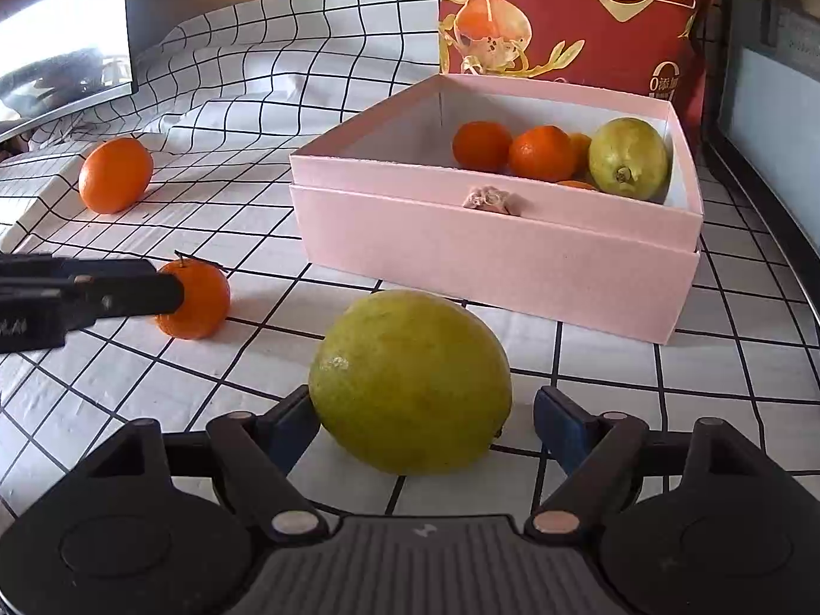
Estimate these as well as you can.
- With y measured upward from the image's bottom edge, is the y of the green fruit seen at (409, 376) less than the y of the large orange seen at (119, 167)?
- Yes
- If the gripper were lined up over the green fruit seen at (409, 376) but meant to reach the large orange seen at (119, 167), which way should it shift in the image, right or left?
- Left
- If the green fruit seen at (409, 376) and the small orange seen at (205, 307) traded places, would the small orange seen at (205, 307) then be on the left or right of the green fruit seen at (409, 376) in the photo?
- Right
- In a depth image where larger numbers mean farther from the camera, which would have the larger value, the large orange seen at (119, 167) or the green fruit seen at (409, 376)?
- The large orange
